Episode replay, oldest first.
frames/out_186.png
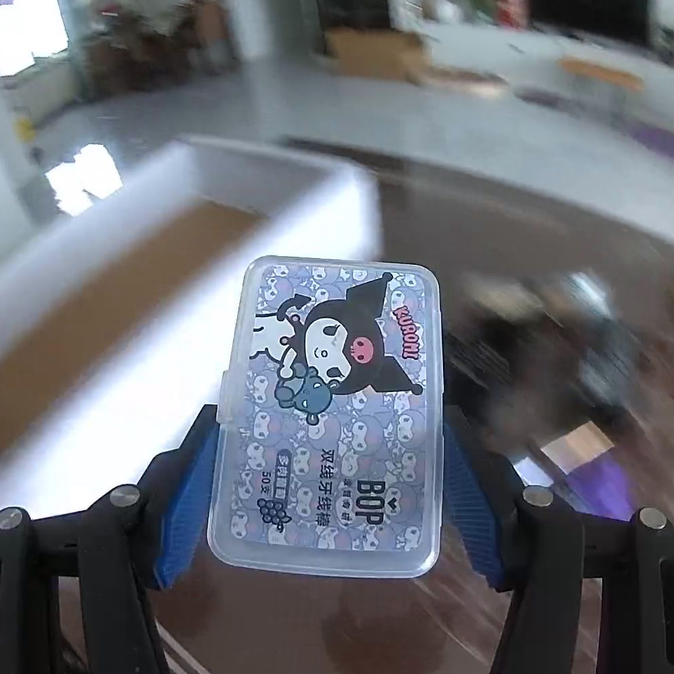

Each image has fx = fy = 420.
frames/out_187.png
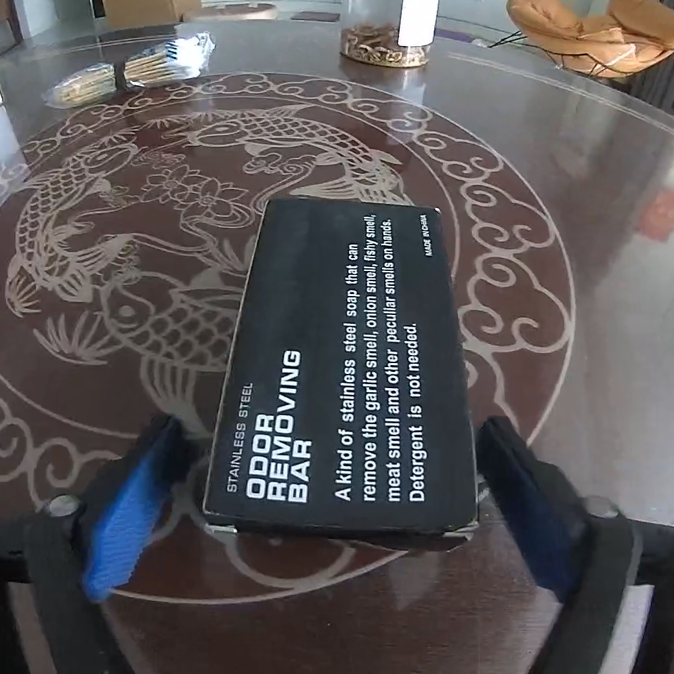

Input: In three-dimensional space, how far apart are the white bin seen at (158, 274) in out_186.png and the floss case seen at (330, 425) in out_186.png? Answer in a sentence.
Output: It comes to 0.452 m.
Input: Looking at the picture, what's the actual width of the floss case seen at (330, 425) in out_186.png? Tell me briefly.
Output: The floss case seen at (330, 425) in out_186.png: about 0.061 m.
